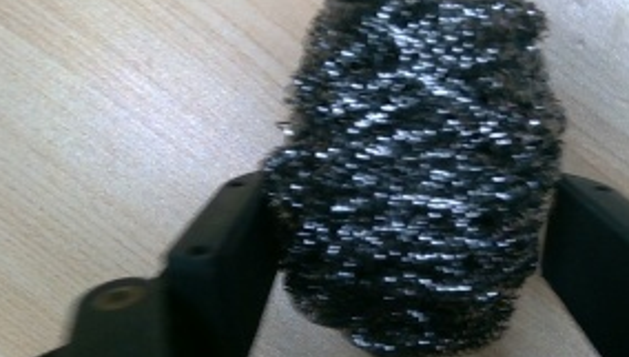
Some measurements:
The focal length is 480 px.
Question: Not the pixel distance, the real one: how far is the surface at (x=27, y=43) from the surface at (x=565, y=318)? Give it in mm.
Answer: 154 mm

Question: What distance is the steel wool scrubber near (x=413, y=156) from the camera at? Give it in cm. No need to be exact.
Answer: 6 cm

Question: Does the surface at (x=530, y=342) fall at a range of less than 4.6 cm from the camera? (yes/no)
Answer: no

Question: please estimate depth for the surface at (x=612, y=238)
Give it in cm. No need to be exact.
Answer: 7 cm

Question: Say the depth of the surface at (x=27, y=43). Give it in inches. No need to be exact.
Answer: 5 in

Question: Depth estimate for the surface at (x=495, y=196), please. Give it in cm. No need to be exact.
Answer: 6 cm

